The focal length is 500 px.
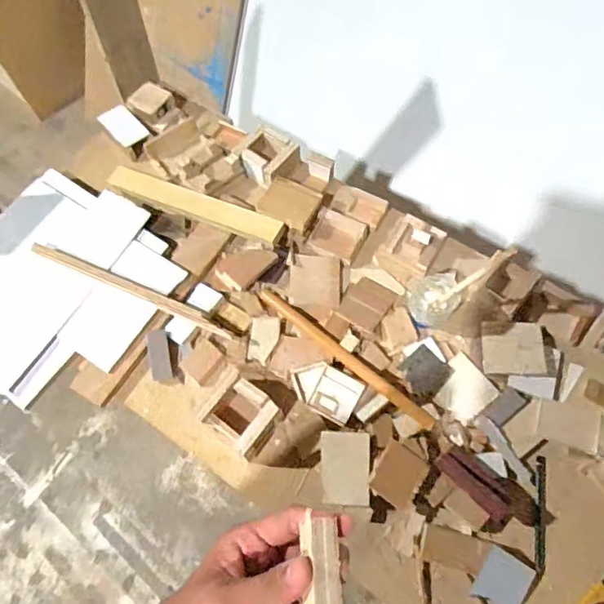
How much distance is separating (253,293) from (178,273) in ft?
0.404

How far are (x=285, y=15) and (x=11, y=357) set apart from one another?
1176mm

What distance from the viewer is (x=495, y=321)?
77.6 centimetres

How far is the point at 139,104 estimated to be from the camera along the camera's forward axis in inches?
37.10

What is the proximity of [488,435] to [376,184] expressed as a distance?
89.0 centimetres

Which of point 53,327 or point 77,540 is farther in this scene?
point 77,540

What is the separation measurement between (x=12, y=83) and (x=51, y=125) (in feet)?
0.647

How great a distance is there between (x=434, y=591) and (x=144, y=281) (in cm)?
60.0

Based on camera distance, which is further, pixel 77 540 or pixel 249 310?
pixel 77 540

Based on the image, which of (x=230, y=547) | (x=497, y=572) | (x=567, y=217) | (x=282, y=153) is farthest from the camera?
(x=567, y=217)

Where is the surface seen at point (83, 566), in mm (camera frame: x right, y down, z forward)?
(-603, 731, 1384)

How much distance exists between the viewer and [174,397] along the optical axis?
0.750m

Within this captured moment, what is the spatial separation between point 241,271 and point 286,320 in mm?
112

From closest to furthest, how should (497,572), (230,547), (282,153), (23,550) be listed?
1. (230,547)
2. (497,572)
3. (282,153)
4. (23,550)

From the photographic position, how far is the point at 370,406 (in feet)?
2.362

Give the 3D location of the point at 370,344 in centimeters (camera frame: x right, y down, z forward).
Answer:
(10.6, 6.6, 77.0)

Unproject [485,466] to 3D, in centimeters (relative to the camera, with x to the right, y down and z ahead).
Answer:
(25.2, 22.6, 68.9)

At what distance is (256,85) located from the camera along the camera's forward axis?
5.018ft

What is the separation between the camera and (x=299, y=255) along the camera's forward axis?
0.829 m

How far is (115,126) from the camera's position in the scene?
0.910 metres

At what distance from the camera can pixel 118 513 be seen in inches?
56.02

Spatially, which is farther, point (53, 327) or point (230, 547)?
point (53, 327)

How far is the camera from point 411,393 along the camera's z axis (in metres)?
0.730
